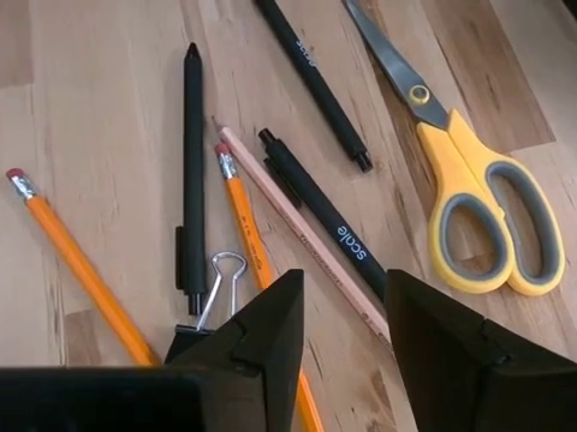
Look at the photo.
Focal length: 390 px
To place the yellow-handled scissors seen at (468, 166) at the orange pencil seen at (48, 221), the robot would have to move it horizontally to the left in the image.
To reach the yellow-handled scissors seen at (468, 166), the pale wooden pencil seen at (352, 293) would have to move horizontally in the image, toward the right.
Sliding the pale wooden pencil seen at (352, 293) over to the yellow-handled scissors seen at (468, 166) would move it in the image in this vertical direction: up.
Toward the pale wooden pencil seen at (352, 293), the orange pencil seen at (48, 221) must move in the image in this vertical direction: down.
